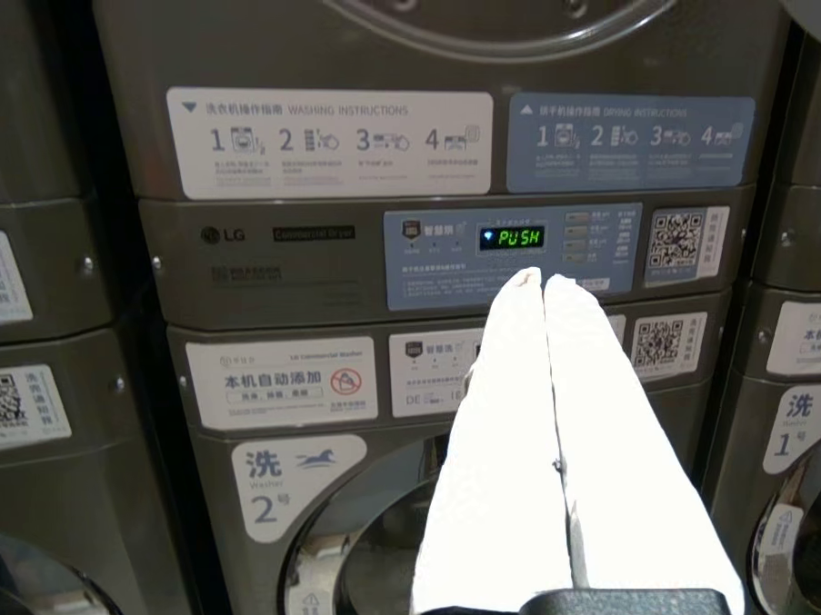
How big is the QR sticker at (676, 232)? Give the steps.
True size ≈ 6.5 cm
Endpoints: (672, 267), (679, 212)
Size in the image = √((679 − 672)² + (267 − 212)²) = 55 px
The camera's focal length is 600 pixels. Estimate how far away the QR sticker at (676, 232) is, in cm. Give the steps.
Depth = focal length × true size / size in the image = 600 × 6.5 / 55 = 70.9 cm
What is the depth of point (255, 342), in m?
0.62
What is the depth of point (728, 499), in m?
0.92
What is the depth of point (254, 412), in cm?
65.6
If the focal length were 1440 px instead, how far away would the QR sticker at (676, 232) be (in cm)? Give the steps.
Depth = focal length × true size / size in the image = 1440 × 6.5 / 55 = 170.2 cm
